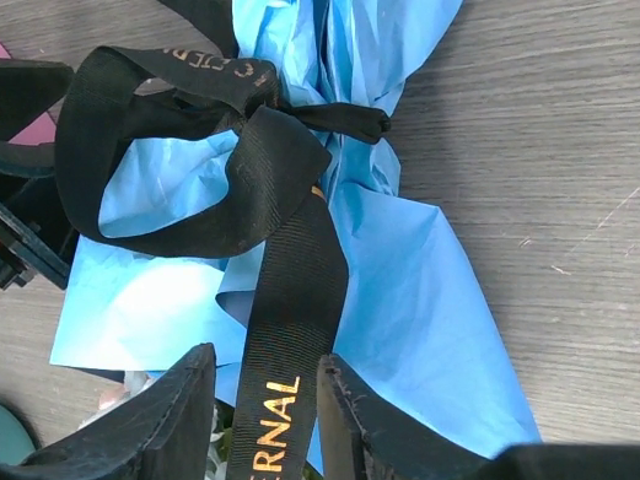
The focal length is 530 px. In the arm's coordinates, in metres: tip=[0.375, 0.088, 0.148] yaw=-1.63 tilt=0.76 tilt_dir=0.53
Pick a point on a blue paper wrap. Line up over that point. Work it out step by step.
Blue paper wrap: at (150, 306)
Where the gripper would land: (276, 348)
Error right in the image ≈ -0.059 m
Error up in the image ≈ 0.002 m
Image right, in the arm's axes = (cos(yaw), sin(yaw)) = (cos(-1.63), sin(-1.63)) = (-0.059, -0.998)
Image up, in the arm's axes = (-sin(yaw), cos(yaw)) = (0.998, -0.059)
Move = error right * image right + error up * image up = -0.059 * (-0.059, -0.998) + 0.002 * (0.998, -0.059) = (0.005, 0.059) m
New position = tip + move = (0.375, 0.088) + (0.005, 0.059) = (0.380, 0.147) m
Length of the move = sqrt(0.005^2 + 0.059^2) = 0.059 m
Lined up to begin with (within 0.02 m)? 0.059 >= 0.02, so no
